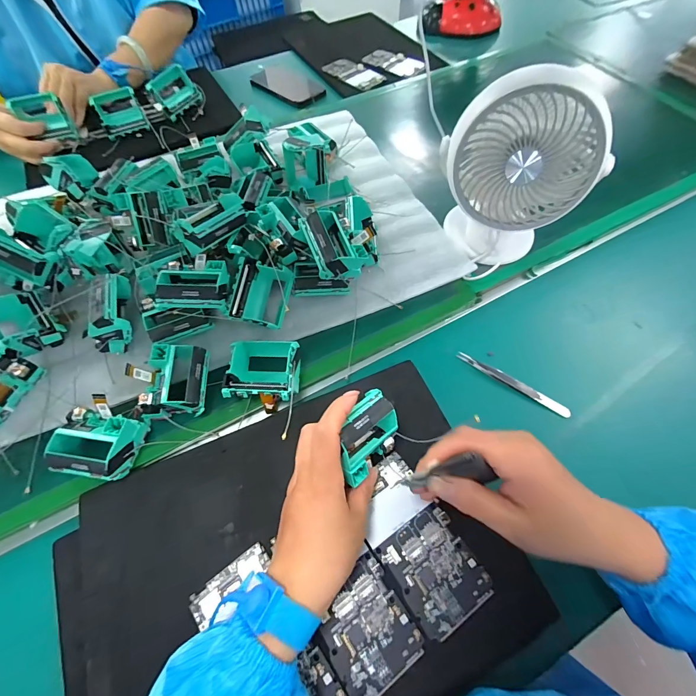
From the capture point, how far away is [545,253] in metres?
0.466

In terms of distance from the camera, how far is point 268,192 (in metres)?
0.467

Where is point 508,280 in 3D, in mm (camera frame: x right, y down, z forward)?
(206, -86, 454)

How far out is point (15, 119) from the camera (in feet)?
1.705

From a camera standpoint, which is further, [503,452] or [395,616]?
[395,616]

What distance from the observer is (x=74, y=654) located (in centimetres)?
27.1

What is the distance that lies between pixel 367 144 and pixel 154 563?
0.609 m

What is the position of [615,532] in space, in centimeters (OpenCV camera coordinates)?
(17.0, 11.7, 22.4)

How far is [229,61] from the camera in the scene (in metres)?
1.084

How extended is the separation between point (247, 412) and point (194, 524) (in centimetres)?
11.0

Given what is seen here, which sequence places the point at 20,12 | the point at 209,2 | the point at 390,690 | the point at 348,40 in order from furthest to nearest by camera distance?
the point at 209,2 → the point at 348,40 → the point at 20,12 → the point at 390,690

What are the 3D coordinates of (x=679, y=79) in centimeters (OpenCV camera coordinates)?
(61.5, -49.8, 65.4)

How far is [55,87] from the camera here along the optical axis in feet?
1.887

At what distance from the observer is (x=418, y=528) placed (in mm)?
301

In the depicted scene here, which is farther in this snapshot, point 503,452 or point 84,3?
point 84,3

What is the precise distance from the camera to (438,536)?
29.8 cm

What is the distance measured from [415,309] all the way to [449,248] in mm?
101

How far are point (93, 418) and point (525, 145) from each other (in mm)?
501

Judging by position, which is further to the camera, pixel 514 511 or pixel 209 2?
pixel 209 2

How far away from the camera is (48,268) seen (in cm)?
38.9

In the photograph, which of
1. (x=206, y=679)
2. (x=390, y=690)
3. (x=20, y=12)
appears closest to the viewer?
(x=206, y=679)

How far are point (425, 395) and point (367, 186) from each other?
33.2cm

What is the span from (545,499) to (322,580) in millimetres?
152
